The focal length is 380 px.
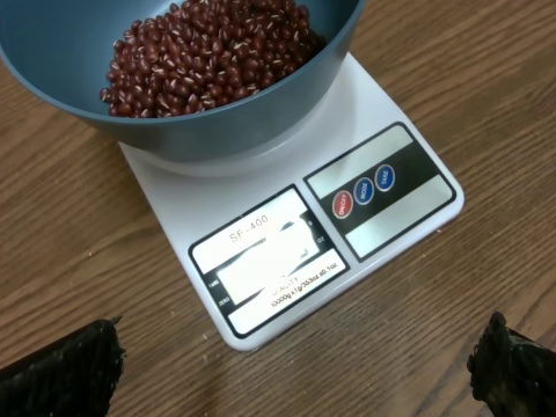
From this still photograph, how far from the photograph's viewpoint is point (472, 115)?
23.6 cm

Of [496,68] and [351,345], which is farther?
[496,68]

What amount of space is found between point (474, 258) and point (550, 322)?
1.93 inches

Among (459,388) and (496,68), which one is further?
(496,68)

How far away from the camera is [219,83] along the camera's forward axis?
192 mm

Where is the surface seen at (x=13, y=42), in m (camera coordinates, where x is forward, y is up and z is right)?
(0.169, 0.071, -0.113)

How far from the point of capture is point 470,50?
0.835 ft

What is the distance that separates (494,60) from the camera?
9.81 inches

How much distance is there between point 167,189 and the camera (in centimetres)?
21.8

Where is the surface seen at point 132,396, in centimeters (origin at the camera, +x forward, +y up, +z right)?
(19.9, -9.8, -7.5)

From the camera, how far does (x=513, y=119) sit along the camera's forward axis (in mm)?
231

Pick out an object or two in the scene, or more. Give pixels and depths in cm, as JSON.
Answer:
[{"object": "scale", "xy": [279, 184], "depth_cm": 21.0}, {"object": "bowl", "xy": [233, 127], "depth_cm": 15.1}]

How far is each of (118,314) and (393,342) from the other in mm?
151

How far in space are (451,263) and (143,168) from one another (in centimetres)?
18.5

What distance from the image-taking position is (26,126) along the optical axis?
274 millimetres

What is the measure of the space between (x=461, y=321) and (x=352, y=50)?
19.4 centimetres

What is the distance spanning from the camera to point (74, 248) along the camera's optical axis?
0.235m

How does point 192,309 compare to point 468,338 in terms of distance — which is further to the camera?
point 192,309
